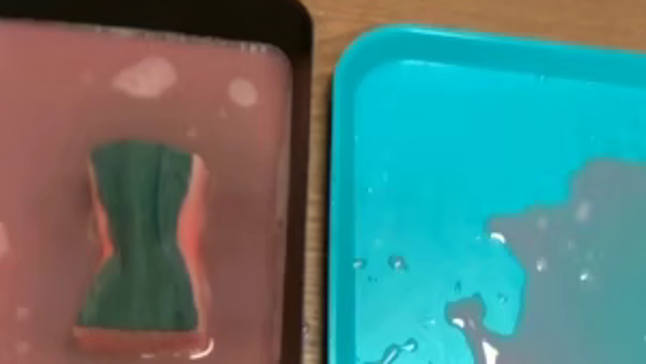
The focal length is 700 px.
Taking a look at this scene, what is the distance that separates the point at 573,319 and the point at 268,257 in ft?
0.515

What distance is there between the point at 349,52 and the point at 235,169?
9.2 cm

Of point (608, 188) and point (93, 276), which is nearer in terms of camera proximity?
point (93, 276)

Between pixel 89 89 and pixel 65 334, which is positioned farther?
pixel 89 89

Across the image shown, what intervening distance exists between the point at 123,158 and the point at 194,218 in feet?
0.135

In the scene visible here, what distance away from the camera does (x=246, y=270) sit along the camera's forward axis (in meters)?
0.337

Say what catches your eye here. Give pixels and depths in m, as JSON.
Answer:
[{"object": "sponge", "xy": [149, 246], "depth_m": 0.310}]

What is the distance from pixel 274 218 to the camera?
0.352 meters

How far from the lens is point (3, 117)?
36.2 centimetres

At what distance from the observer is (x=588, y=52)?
1.366ft

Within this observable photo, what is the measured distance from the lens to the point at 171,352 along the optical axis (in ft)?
1.026

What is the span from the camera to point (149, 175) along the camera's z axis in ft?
1.064

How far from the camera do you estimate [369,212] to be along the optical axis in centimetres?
36.0

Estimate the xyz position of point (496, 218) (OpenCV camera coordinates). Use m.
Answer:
(0.093, 0.020, 0.366)

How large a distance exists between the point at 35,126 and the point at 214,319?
13.4 centimetres

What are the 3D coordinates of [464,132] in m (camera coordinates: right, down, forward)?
(0.080, -0.028, 0.392)

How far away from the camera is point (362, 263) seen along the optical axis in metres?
0.345
